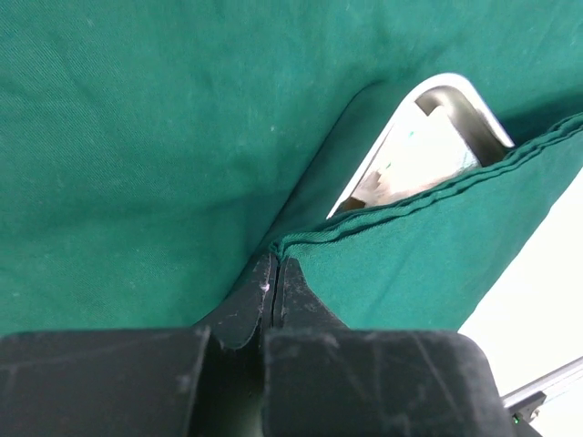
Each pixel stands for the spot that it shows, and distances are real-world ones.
How far from the spot at pixel (x=440, y=190) is the spot at pixel (x=165, y=238)? Roughly is fine.
=> Around 153 millimetres, point to point.
How far does the spot at pixel (x=270, y=117) lie from the point of view of this shot? Roughly is fine.
=> Roughly 171 millimetres from the viewpoint.
Range to the spot at pixel (x=150, y=257)? Roughly is fine.
=> 174 millimetres.
Tell me how far into the scene the spot at pixel (x=157, y=311) sits, measured from the camera. Roughly is fine.
=> Estimated at 190 millimetres.
From the camera, how far is the spot at pixel (x=383, y=96)? Roughly is fine.
=> I'd say 165 millimetres.
Say how much deeper the spot at pixel (x=440, y=190) sits than the spot at pixel (x=307, y=267). Roughly is fine.
=> The spot at pixel (x=440, y=190) is 40 millimetres farther back.
Report the depth value at the spot at pixel (x=165, y=238). Roughly is fine.
=> The depth is 174 millimetres.
